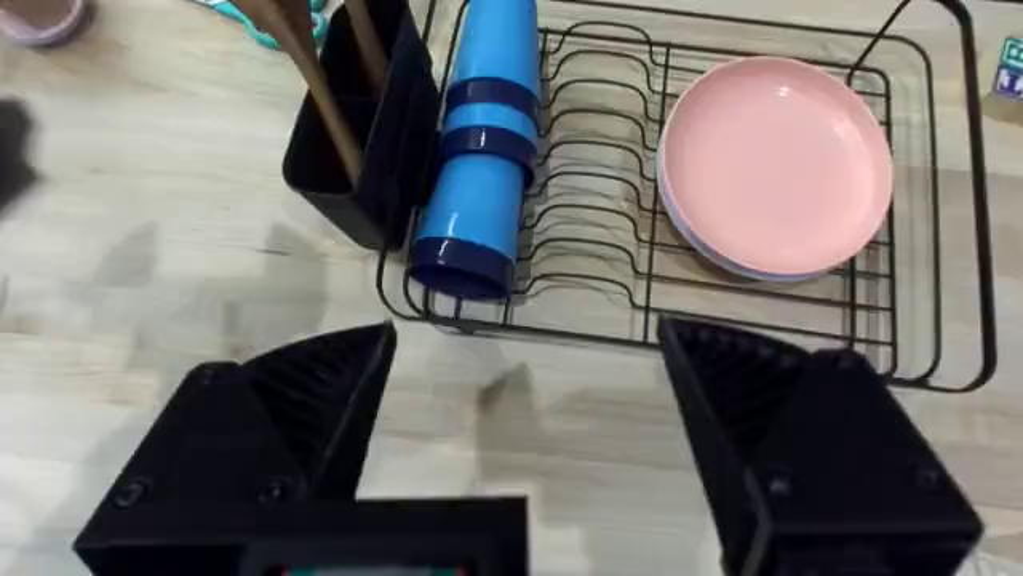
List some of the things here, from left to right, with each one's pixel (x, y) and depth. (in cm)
1. wooden spoon: [374, 63], 41.5 cm
2. black utensil holder: [395, 132], 39.5 cm
3. blue cup: [465, 244], 39.0 cm
4. blue cup: [485, 114], 41.6 cm
5. blue cup: [499, 39], 43.6 cm
6. black wire dish rack: [600, 260], 48.7 cm
7. pink plate: [776, 167], 46.7 cm

